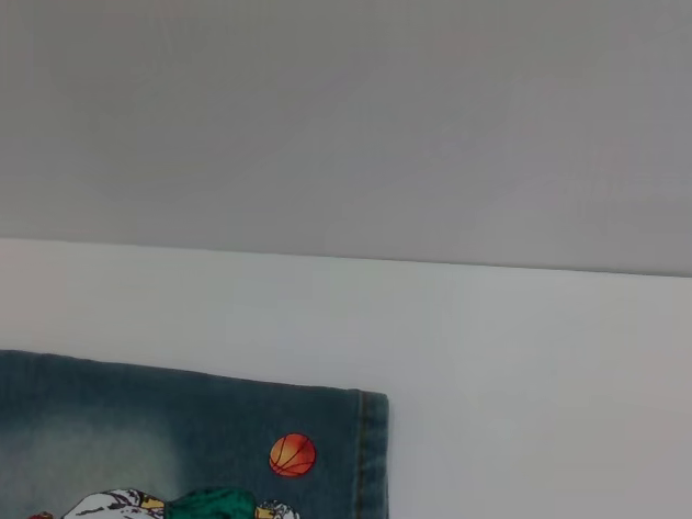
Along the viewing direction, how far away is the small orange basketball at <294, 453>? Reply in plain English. From where the picture was taken, the small orange basketball at <294, 453> is about 38.2 cm away.
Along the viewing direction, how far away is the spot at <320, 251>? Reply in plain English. From where the picture was taken, the spot at <320, 251> is about 51.8 cm away.
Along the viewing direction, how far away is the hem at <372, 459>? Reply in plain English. From where the picture was taken, the hem at <372, 459> is about 37.8 cm away.
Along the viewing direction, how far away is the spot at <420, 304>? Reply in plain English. From where the picture was taken, the spot at <420, 304> is about 47.1 cm away.
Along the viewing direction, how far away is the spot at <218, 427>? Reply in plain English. From where the picture was taken, the spot at <218, 427> is about 39.7 cm away.
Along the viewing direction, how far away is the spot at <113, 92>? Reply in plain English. From where the picture was taken, the spot at <113, 92> is about 42.8 cm away.
